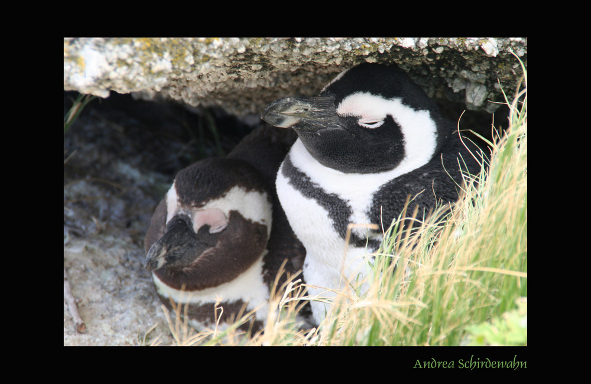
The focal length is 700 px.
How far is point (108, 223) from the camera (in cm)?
84.2
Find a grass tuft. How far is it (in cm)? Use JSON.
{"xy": [434, 269], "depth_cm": 49.9}
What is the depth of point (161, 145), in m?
0.955
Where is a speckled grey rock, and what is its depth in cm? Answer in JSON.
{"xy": [283, 66], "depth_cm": 63.9}
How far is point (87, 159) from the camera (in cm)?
89.0
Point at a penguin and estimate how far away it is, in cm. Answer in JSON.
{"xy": [362, 168], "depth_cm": 60.0}
